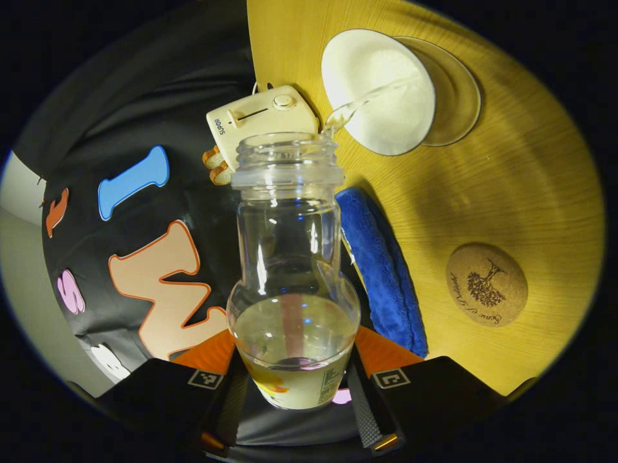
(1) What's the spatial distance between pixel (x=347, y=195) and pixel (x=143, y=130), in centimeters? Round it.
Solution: 75 cm.
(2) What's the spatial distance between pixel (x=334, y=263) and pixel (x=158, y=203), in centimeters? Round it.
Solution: 60 cm.
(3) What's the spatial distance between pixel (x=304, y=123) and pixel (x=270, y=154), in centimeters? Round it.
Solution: 31 cm.
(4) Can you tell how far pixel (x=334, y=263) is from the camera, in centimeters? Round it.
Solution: 9 cm.
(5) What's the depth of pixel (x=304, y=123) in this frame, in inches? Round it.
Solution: 13 in.
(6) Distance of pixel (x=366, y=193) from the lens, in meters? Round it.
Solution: 0.32 m.
